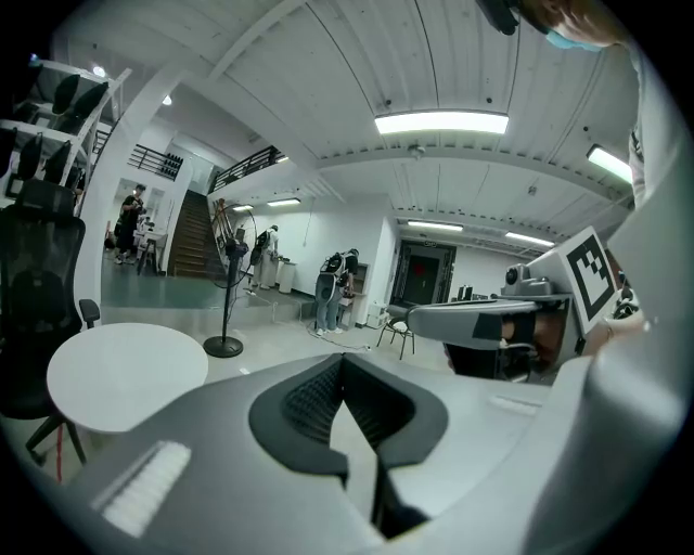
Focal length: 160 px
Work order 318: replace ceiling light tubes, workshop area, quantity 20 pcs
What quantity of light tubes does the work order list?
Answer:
20 pcs
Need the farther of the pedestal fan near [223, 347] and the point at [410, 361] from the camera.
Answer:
point at [410, 361]
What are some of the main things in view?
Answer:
In view are a gripper, a round white table, a black office chair, a standing fan, a staircase and several people.
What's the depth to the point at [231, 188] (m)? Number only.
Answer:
4.09
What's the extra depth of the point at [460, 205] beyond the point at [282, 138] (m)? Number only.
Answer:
0.99
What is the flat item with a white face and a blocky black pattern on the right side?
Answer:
It is a printed square fiducial marker, the kind used for visual tracking.
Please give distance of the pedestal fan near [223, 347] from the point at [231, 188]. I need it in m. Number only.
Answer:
4.90
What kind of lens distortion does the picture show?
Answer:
It has a strong fisheye look, with curved lines and dark rounded corners.
